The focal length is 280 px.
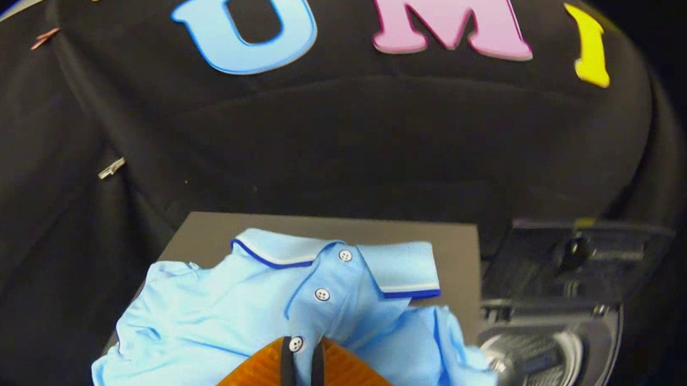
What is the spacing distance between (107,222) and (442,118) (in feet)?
3.724

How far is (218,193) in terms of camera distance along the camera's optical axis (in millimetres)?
927

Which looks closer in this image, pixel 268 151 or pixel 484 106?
pixel 484 106

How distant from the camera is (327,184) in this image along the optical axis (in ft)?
2.766

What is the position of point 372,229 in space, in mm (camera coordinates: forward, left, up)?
(300, -32, -45)

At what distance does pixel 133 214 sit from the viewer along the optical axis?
82.7 centimetres

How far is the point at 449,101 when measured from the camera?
1.943 ft

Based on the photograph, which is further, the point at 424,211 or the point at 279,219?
the point at 424,211

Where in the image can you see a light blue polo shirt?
[230, 320]

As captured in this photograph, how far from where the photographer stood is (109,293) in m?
0.713

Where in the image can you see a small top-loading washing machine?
(546, 371)

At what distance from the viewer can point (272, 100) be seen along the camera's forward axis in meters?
0.647

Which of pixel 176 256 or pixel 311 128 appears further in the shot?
pixel 311 128

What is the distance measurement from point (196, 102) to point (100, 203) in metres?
0.547

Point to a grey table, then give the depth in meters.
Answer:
(457,253), 0.257 meters

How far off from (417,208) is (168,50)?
2.956 feet

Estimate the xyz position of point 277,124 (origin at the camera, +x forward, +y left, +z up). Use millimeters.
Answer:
(703, 167, 213)

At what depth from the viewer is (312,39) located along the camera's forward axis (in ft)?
1.708

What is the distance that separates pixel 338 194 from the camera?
2.848ft

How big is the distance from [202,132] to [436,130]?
0.651 meters
